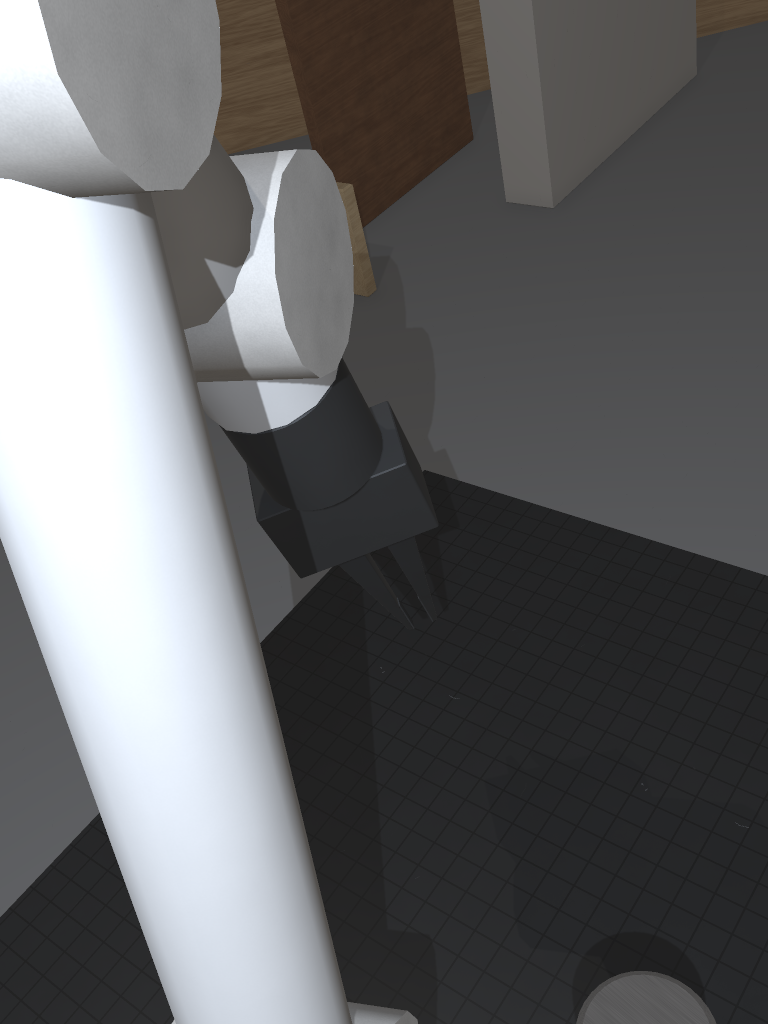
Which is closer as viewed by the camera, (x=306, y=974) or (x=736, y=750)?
(x=306, y=974)

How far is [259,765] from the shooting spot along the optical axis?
395 mm

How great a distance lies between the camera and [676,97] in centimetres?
330.8

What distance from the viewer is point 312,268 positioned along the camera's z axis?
460mm

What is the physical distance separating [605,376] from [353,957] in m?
1.753

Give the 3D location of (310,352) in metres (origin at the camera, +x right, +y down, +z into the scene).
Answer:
(-0.031, -0.067, 0.459)

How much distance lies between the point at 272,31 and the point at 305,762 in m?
3.122

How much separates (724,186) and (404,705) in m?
2.352

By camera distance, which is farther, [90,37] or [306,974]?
[306,974]

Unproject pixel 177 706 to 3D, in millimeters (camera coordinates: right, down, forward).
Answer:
(-69, 65, 362)

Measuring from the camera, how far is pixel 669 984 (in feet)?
1.894

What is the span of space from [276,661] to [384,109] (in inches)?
94.02

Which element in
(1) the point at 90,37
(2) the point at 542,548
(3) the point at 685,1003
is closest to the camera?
(1) the point at 90,37

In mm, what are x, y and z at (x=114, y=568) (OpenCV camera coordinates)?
(-83, 17, 335)

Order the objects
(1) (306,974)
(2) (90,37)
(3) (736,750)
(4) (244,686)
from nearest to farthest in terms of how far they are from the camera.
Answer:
(2) (90,37) < (4) (244,686) < (1) (306,974) < (3) (736,750)

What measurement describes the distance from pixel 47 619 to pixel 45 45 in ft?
0.585

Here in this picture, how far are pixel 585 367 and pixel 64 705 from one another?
208.6 centimetres

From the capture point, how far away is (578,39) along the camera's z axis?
2.790 m

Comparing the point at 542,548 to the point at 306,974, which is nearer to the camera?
the point at 306,974

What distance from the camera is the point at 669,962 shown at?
27.39 inches

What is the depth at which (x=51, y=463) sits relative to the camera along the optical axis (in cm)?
31.6

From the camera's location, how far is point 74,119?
0.835 feet

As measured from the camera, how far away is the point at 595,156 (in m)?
3.028
